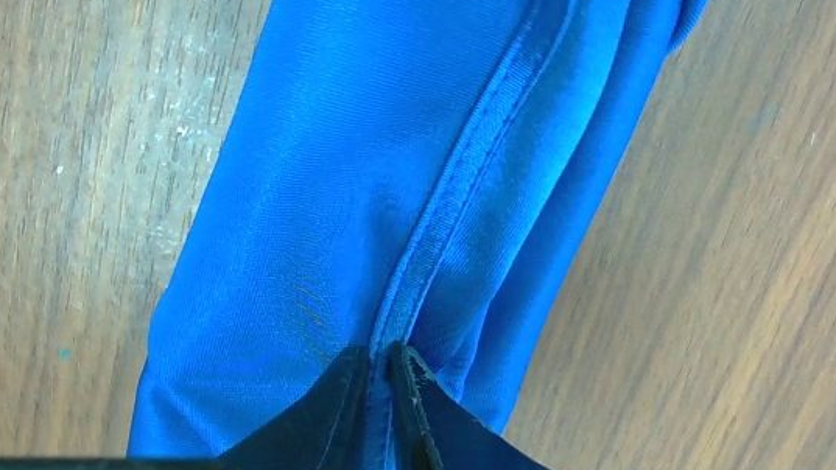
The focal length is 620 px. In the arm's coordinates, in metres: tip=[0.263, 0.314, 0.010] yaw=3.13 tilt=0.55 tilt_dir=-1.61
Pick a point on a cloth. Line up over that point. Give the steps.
Cloth: pixel (460, 56)
Spot straight below the gripper: (375, 358)
Offset right in the picture ≈ 0.018 m
Offset up in the picture ≈ 0.069 m
Picture right, in the arm's axes = (cos(yaw), sin(yaw)) = (cos(3.13), sin(3.13)) = (-1.000, 0.012)
Picture up, in the arm's axes = (-sin(yaw), cos(yaw)) = (-0.012, -1.000)
Move = offset right × picture right + offset up × picture up = 0.018 × (-1.000, 0.012) + 0.069 × (-0.012, -1.000) = (-0.019, -0.069) m
Target = tip + move = (0.263, 0.314) + (-0.019, -0.069) = (0.244, 0.245) m
Length of the move = √((-0.019)² + (-0.069)²) = 0.072 m
Lined up before the move (within 0.02 m)? 0.072 ≥ 0.02, so no
